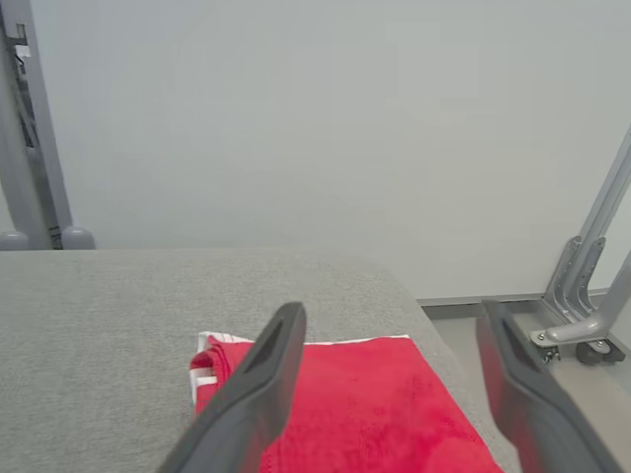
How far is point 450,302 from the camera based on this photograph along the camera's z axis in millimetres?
872

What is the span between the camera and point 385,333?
32.0 centimetres

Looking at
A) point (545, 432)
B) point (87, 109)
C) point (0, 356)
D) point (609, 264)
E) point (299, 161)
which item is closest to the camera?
point (545, 432)

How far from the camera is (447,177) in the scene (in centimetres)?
73.1

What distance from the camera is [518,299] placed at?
0.90m

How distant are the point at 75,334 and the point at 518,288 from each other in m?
0.85

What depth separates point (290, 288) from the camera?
36.3 cm

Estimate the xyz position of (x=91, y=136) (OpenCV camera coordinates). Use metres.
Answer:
(-0.289, -0.128, 0.618)

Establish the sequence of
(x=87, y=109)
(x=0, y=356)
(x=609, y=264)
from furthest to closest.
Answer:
(x=609, y=264) → (x=87, y=109) → (x=0, y=356)

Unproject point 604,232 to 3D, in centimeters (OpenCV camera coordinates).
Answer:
(61.1, -1.4, 81.8)

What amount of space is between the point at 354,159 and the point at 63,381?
0.53 meters

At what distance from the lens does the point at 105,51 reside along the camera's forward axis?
576mm

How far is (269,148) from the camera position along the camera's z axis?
661 mm

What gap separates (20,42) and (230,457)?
0.65m

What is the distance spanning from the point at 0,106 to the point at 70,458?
0.53 metres

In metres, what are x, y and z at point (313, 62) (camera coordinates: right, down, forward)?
(0.000, -0.239, 0.615)

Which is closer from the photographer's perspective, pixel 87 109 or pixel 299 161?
pixel 87 109

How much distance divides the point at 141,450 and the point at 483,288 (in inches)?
31.26

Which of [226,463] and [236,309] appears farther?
[236,309]

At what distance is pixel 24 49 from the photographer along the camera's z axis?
56.4 centimetres

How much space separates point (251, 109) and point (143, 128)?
0.473ft

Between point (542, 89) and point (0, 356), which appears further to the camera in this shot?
point (542, 89)

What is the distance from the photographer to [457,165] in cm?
72.3
